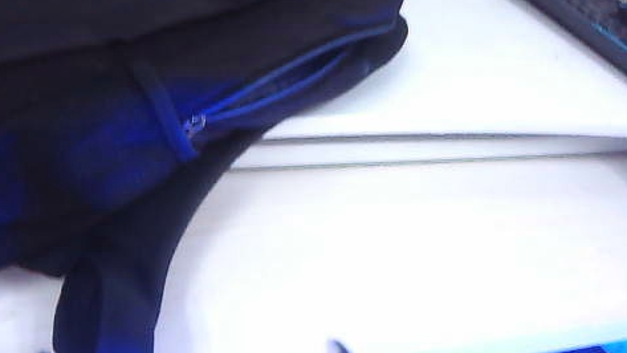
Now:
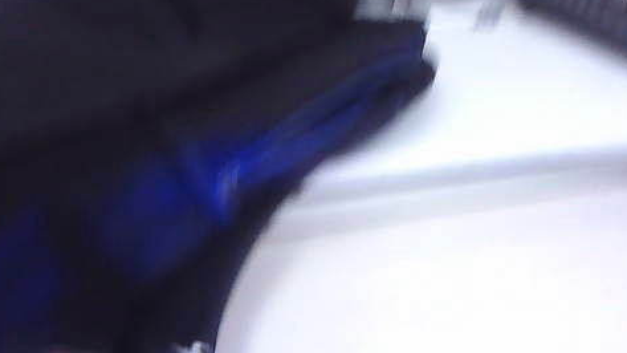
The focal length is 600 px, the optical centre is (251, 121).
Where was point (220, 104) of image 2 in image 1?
[196, 47]
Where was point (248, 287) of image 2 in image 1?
[203, 223]
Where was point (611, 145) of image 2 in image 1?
[556, 125]
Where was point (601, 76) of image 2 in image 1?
[558, 57]
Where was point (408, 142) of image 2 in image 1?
[370, 102]
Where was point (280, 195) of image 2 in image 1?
[243, 141]
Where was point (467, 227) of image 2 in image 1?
[413, 187]
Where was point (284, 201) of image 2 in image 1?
[247, 146]
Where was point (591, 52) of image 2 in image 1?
[553, 32]
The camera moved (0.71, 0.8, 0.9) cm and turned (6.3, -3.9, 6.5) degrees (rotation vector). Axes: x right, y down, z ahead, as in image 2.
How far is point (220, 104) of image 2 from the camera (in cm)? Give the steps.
Same point in image 1: (196, 47)
Lens distortion: small
Corrected for the turn = (196, 47) rotated by (-6.3, 3.9, -6.5) degrees = (233, 118)
Parallax in y = 118 - 104 = 14 px
Pixels from centre = 118 - 121 = -3 px
Depth = (focal length * move down - pixels from centre * move ahead) / parallax = (600 * 0.8 - (-3) * 0.9) / 14 = (480 - (-2.7)) / 14 = 482.7 / 14 = 34.5 cm
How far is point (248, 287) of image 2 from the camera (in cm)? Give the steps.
Same point in image 1: (203, 223)
Lens distortion: small
Corrected for the turn = (203, 223) rotated by (-6.3, 3.9, -6.5) degrees = (259, 295)
Parallax in x = 259 - 248 = 11 px
Pixels from centre = 259 - 251 = 8 px
Depth = (focal length * move right - pixels from centre * move ahead) / parallax = (600 * 0.71 - 8 * 0.9) / 11 = (426 - 7.2) / 11 = 418.8 / 11 = 38.1 cm
